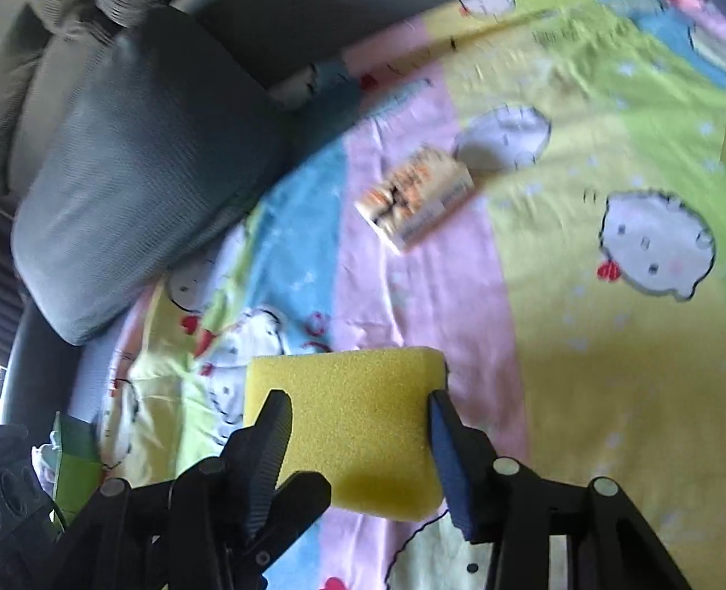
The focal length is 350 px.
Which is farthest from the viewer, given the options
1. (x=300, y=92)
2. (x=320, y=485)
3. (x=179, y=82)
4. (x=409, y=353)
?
(x=300, y=92)

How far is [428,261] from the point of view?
21.3 centimetres

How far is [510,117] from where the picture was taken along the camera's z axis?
0.741 feet

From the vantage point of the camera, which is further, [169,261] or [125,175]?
[169,261]

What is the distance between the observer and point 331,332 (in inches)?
9.19

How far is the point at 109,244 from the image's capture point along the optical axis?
38.0cm

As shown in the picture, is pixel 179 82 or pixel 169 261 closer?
pixel 179 82

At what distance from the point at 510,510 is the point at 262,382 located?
134 mm

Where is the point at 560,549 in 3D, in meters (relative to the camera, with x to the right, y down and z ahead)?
(0.083, 0.104, 0.098)

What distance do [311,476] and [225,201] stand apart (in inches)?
13.24

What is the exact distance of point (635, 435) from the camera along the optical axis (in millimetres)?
104

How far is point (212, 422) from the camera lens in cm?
26.3

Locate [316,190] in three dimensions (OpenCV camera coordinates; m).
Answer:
(-0.046, -0.106, 0.341)

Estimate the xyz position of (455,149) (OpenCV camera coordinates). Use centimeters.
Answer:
(7.1, -11.3, 24.6)

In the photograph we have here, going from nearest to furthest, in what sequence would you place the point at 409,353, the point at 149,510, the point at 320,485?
the point at 149,510, the point at 320,485, the point at 409,353

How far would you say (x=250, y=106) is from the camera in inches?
13.87

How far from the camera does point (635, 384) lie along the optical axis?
0.373ft

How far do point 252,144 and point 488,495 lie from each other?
39.1 centimetres

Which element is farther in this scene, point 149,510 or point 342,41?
point 342,41

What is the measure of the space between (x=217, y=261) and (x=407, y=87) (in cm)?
32.1

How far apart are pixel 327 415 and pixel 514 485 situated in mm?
90

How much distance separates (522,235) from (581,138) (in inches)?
3.50

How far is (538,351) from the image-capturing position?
0.15 m
